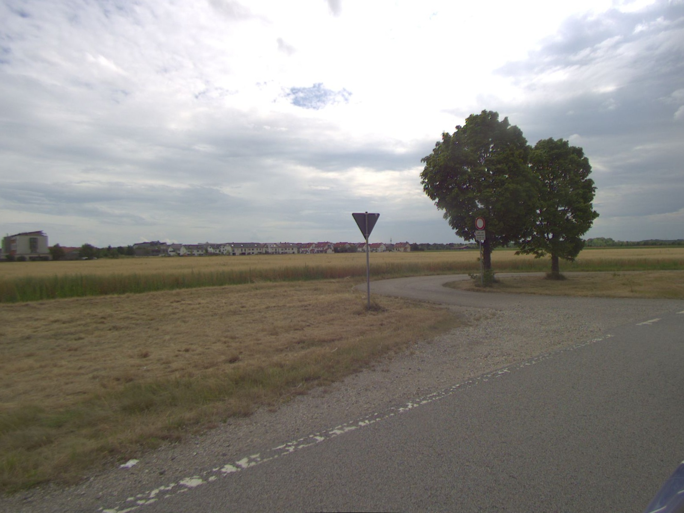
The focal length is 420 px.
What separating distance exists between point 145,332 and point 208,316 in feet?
7.30

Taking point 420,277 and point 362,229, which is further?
point 420,277

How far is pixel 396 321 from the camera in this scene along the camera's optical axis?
9.99 meters

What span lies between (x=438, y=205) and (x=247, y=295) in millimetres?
10356

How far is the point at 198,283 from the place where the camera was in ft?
68.6

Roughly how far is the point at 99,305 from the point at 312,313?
7.71 m

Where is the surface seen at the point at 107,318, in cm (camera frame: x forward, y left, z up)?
(1123, 608, -155)

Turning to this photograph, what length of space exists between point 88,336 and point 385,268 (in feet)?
79.7

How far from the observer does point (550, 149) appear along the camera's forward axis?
24395 millimetres

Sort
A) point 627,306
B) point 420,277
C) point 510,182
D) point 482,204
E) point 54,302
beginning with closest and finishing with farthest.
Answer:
point 627,306 → point 54,302 → point 510,182 → point 482,204 → point 420,277

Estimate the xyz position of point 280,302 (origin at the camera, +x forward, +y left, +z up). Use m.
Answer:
(14.12, 2.04, -1.46)

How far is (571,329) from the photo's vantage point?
8423 millimetres

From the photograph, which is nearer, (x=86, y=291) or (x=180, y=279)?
(x=86, y=291)

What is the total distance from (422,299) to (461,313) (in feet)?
11.0

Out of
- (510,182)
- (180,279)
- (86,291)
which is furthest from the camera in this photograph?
(180,279)

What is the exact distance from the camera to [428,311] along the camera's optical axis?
1144 cm

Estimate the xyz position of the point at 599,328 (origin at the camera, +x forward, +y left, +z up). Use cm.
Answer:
(840, -519, -139)

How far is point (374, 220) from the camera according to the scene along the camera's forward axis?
39.5 ft

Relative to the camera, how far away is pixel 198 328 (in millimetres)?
9339

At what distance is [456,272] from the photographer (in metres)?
32.0

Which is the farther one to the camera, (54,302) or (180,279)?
(180,279)

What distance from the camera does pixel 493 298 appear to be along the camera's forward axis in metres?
14.6

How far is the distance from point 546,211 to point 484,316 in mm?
15085
